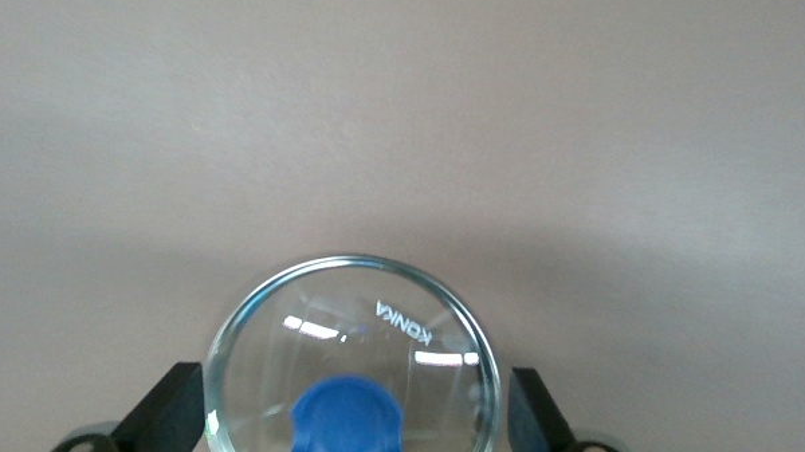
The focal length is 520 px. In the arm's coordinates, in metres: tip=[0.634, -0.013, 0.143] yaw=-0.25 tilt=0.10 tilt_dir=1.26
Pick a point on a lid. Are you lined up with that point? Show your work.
Lid: at (353, 388)
Spot straight below the gripper: (371, 309)
Gap right in the image ≈ -0.007 m
Gap up in the image ≈ -0.028 m
Image right, in the arm's axes = (cos(yaw), sin(yaw)) = (cos(-0.25), sin(-0.25)) = (0.969, -0.247)
Image up, in the arm's axes = (-sin(yaw), cos(yaw)) = (0.247, 0.969)
Move = gap right × image right + gap up × image up = -0.007 × (0.969, -0.247) + (-0.028) × (0.247, 0.969) = (-0.014, -0.025) m
Target = tip + move = (0.634, -0.013) + (-0.014, -0.025) = (0.620, -0.038) m
Length of the move = √((-0.014)² + (-0.025)²) = 0.029 m
Lined up (within 0.02 m)? 0.029 ≥ 0.02, so no
